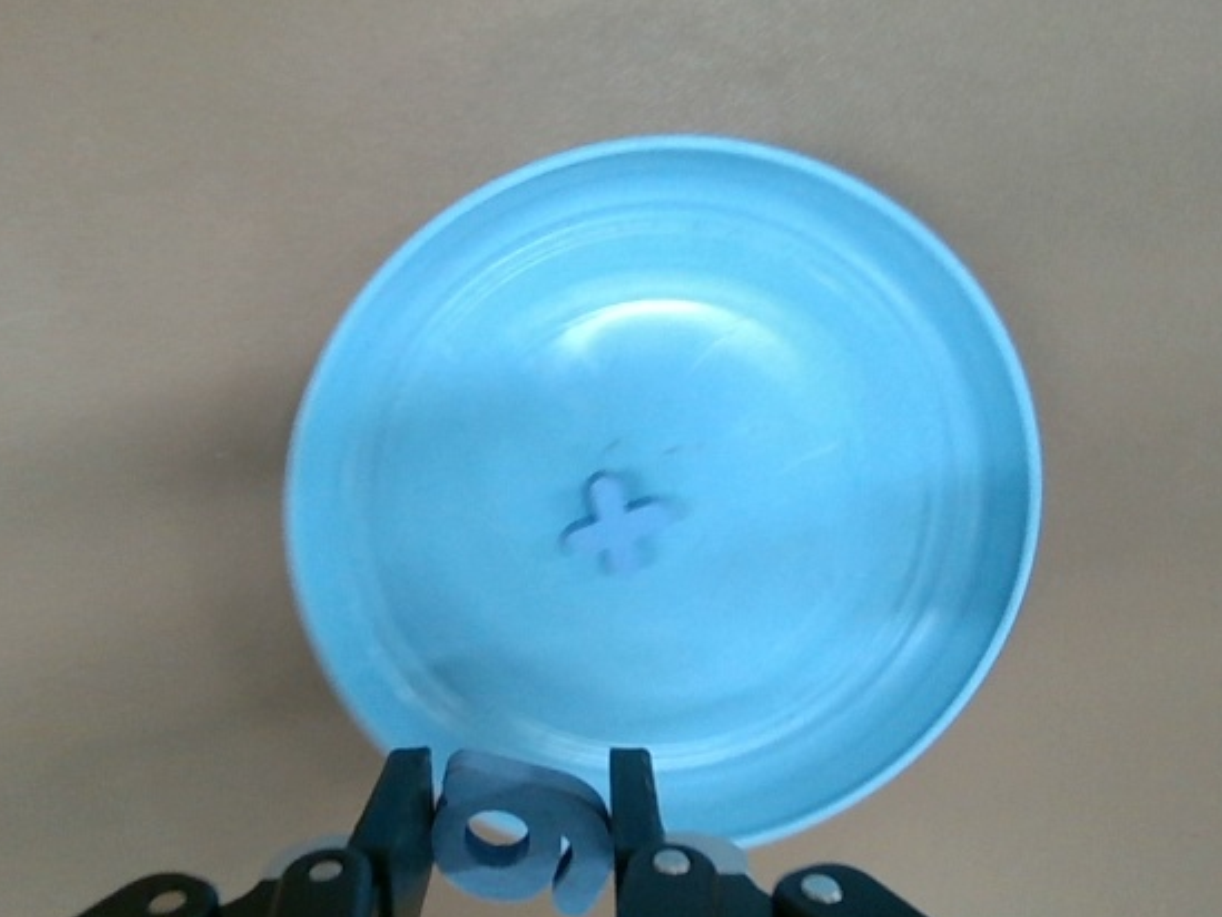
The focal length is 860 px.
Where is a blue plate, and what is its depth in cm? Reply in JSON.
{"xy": [666, 457], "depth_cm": 23.8}
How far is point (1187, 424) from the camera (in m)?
0.245
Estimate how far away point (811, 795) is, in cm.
24.9
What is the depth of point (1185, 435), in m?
0.245
